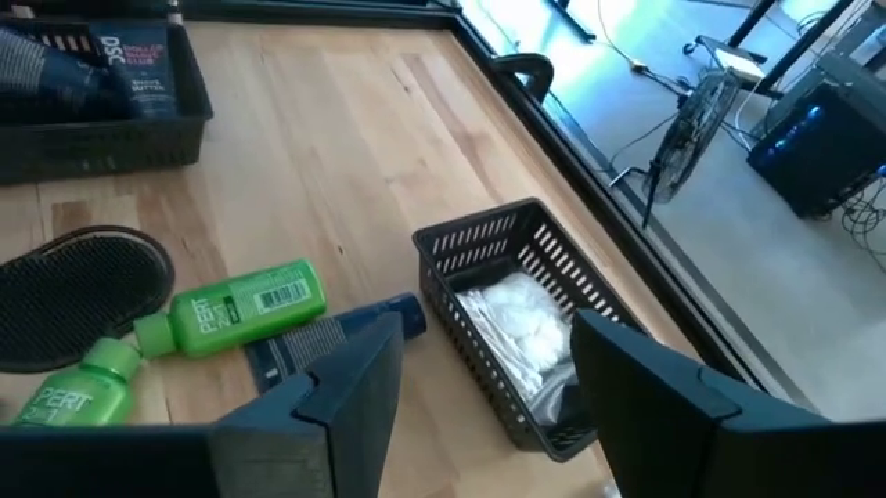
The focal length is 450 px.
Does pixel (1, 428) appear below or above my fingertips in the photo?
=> Below
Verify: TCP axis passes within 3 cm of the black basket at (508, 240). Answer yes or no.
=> No
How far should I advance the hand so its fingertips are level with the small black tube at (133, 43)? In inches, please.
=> 9.7 in
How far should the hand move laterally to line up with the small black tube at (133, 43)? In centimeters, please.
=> Left: 23.5 cm
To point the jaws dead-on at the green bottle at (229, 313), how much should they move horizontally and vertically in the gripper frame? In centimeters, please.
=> Left: 13.3 cm, then down: 6.4 cm
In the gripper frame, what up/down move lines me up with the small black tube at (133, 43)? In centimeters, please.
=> Up: 8.1 cm
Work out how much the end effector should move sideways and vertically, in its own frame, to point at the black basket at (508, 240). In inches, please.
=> Right: 1.3 in, then down: 2.3 in
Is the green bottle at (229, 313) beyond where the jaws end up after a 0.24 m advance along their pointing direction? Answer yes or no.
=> No
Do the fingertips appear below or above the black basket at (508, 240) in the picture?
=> Below
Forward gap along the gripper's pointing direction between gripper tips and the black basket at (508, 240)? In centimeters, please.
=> 22.9 cm
